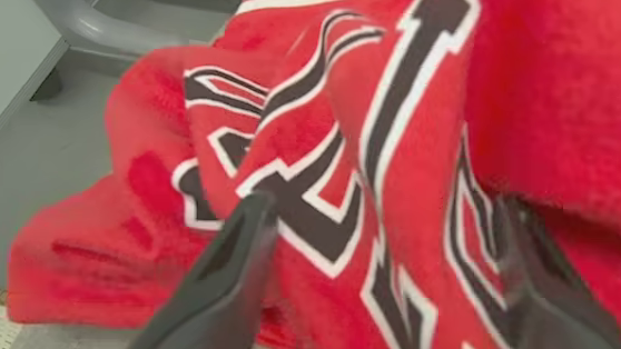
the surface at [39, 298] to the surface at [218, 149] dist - 8.3 centimeters
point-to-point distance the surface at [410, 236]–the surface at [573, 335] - 2.6 centimeters
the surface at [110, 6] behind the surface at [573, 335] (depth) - 68.2 centimeters
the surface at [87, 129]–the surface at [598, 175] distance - 68.5 centimeters
